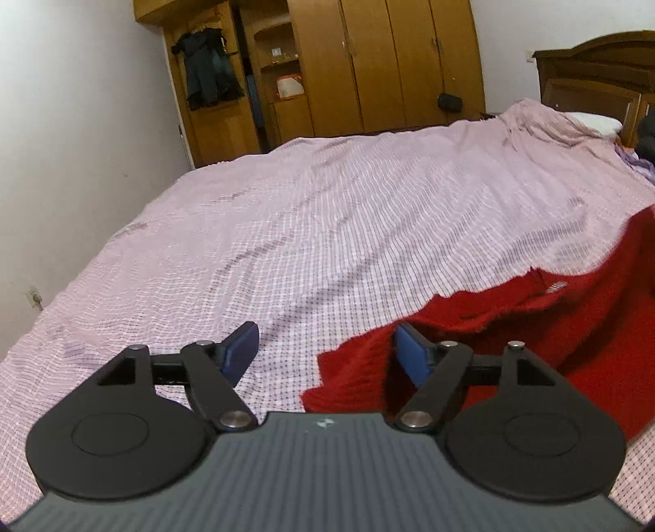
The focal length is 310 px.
The point at <275, 54> lies at roughly 8.2 feet from the camera.
Of the point at <215, 24> and the point at <327, 255>, the lower depth value goes to the point at <327, 255>.
The distance from the point at <327, 255> to the point at <193, 321> is 0.7 feet.
The depth of the point at <83, 246> is 4.8 feet.
Along the camera's viewing axis, the dark jacket @ <206, 69> is 7.5 feet out.
The distance from the camera to the pink checked bedsheet @ <327, 229> comes out to 1.7 feet.
